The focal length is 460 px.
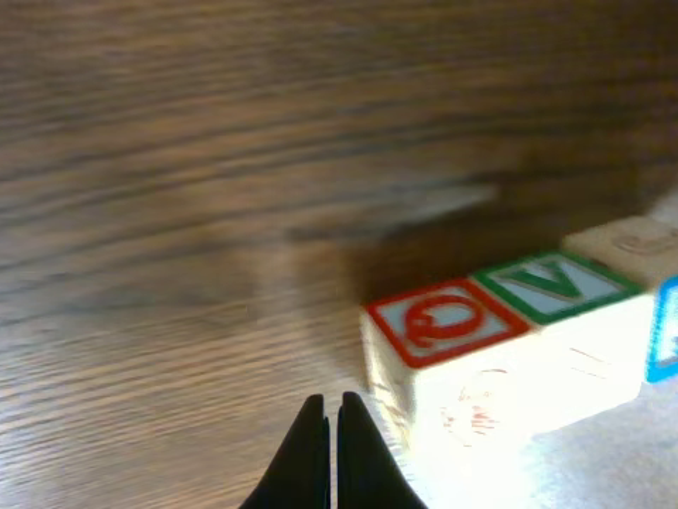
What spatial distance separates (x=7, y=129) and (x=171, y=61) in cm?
3.2

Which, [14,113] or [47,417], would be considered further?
[47,417]

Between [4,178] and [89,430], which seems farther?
[89,430]

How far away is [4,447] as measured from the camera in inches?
4.03

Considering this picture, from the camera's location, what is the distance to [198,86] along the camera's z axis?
89 mm

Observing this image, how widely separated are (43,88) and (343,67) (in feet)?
0.186

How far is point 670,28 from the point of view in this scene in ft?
0.380

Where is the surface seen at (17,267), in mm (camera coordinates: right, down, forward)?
(-64, 3, 90)

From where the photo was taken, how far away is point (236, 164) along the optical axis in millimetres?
96

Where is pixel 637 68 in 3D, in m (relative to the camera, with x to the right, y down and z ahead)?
(0.077, -0.048, 0.117)

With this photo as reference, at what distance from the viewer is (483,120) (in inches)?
4.30

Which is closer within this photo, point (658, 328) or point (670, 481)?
point (658, 328)

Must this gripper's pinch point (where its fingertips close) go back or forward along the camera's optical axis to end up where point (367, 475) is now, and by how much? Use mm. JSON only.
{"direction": "back", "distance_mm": 33}

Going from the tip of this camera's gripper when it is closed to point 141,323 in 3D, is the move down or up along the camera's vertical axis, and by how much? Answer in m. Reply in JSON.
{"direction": "up", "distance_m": 0.019}

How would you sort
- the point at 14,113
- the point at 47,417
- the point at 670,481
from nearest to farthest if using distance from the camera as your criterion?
the point at 14,113
the point at 47,417
the point at 670,481

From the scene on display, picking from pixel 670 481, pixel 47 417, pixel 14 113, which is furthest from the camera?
pixel 670 481

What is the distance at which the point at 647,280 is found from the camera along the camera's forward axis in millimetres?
106

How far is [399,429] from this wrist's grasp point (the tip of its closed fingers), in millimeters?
22

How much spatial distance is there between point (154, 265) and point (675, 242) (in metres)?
0.128

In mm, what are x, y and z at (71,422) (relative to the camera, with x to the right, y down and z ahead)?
(-62, 39, 105)

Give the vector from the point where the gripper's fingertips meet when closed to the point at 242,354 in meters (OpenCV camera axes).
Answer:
(-0.022, -0.010, 0.017)

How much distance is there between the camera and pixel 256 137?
9.5 centimetres

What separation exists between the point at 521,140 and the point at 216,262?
8.0cm

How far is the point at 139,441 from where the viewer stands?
112 mm

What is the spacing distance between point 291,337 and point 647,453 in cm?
16.3

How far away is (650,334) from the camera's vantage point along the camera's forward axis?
107 mm
